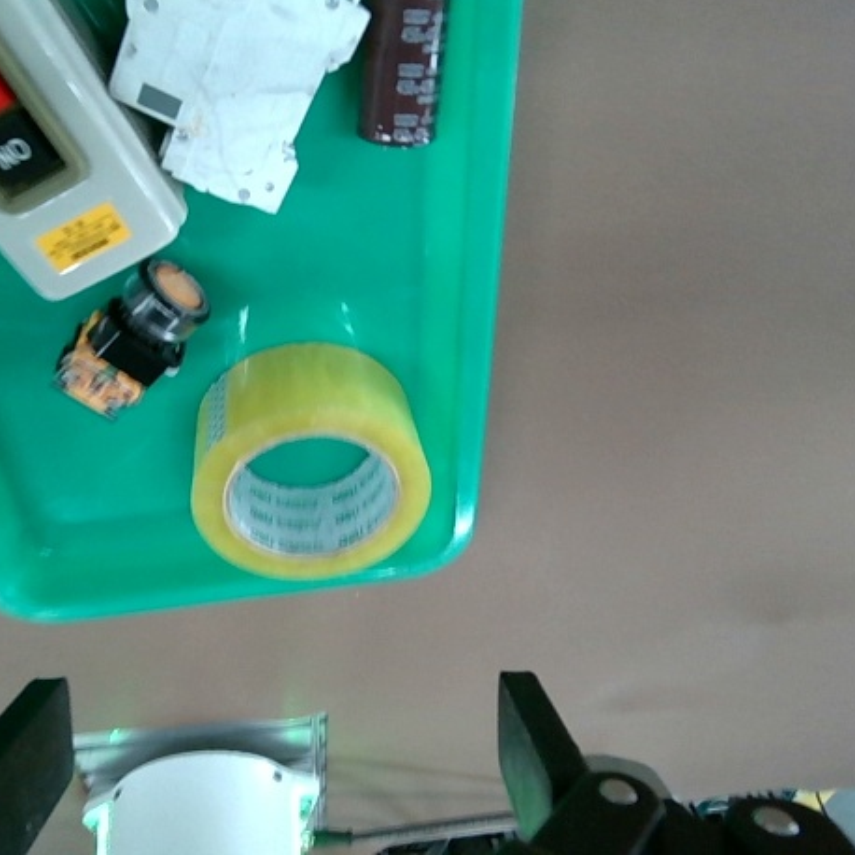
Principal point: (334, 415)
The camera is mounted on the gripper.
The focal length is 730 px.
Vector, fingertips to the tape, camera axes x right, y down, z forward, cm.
-0.7, -7.2, 14.6
